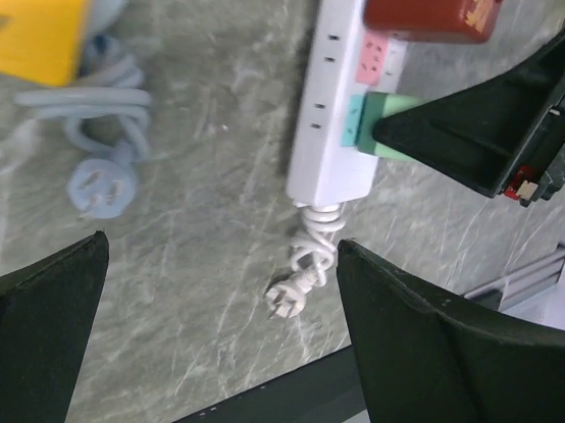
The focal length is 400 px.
- Counting pixel columns from the left edge, does the plug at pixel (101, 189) come before the middle column?
- yes
- On which side should I place a label so it stays clear of the plug, right or left?
- right
